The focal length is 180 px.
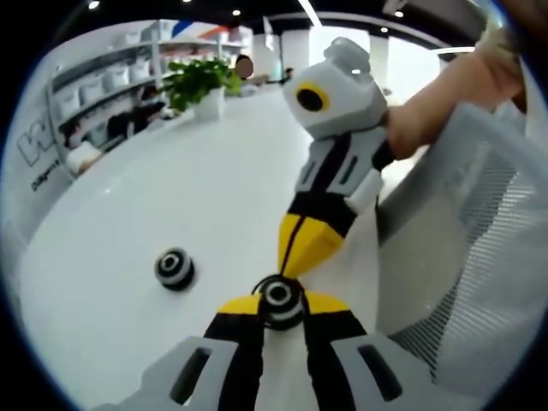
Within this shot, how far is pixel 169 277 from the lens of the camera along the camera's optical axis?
138mm

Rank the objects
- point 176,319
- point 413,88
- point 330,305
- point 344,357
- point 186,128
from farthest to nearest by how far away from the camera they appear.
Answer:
point 413,88 → point 186,128 → point 176,319 → point 330,305 → point 344,357

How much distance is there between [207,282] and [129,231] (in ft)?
0.560

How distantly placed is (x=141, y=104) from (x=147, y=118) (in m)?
0.200

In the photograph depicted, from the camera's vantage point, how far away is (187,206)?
240mm

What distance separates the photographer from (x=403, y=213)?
18.9 cm

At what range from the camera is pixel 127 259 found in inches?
6.64

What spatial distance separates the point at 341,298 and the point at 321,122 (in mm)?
152

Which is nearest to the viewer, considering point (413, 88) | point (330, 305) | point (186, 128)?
point (330, 305)

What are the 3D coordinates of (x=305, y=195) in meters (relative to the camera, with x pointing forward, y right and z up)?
(0.148, 0.021, 0.012)

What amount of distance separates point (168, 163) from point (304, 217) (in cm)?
38.1

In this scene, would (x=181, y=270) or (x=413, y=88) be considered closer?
(x=181, y=270)

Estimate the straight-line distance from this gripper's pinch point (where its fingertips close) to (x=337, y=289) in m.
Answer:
0.059

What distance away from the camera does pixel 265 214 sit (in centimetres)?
22.2

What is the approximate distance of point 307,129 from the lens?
0.156 meters

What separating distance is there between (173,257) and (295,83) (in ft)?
0.619

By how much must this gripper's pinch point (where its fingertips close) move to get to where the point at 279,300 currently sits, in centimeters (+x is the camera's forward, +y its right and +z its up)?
(0.8, -0.4, -0.8)

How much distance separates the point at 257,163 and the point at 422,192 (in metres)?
0.269

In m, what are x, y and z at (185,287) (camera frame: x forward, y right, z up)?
(0.149, -0.092, -0.075)

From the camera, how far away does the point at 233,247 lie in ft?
0.613

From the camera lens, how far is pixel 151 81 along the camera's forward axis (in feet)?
4.596

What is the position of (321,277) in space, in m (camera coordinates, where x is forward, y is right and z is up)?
(0.157, 0.038, -0.062)

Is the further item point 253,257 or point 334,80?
point 253,257

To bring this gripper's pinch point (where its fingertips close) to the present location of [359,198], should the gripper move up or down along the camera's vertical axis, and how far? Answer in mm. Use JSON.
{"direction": "up", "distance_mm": 67}

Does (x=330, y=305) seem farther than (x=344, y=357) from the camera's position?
Yes

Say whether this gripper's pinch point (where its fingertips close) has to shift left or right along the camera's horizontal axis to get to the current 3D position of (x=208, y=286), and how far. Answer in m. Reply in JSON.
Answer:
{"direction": "left", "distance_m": 0.071}

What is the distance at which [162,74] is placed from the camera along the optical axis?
1.431m
